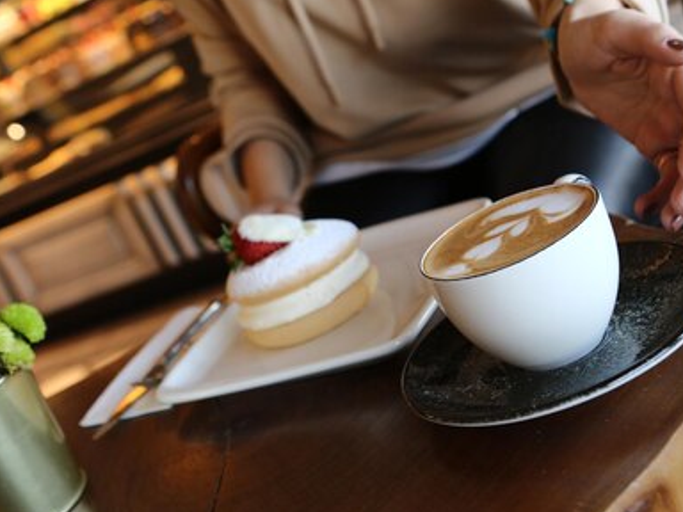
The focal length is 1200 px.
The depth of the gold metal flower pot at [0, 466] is 653 mm.
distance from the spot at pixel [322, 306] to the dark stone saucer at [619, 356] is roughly 219 mm
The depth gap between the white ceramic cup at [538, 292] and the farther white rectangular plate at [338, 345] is 164 mm.
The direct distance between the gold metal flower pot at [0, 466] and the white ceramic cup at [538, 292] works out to 304 mm.
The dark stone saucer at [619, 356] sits 553 mm from the camera.
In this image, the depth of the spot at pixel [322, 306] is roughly 733 mm.
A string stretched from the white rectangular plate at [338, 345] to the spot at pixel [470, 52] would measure 412 mm.
